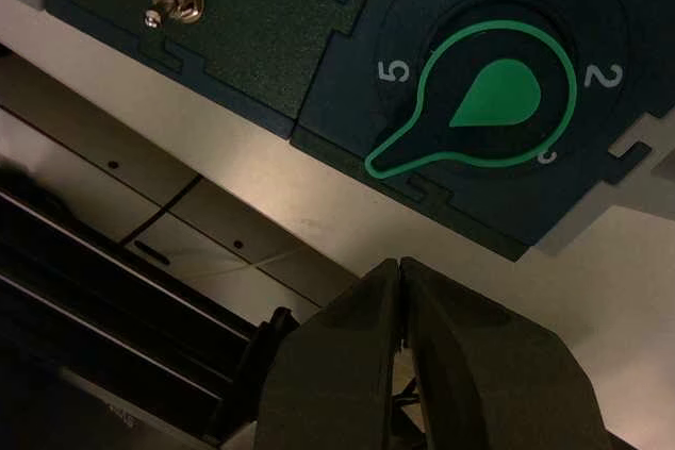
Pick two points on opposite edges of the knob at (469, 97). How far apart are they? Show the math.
Real size ≈ 4.3 cm
Edges: (462, 13), (475, 166)
Size in the image = sqrt((475 - 462)^2 + (166 - 13)^2) = 154 px
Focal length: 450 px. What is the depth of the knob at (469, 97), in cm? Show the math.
Depth = focal length * real size / size in the image = 450 * 4.3 / 154 = 12.6 cm
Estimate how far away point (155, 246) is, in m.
0.477
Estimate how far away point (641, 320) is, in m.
0.293
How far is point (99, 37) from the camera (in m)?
0.163
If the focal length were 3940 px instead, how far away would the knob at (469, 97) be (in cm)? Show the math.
Depth = focal length * real size / size in the image = 3940 * 4.3 / 154 = 110.0 cm
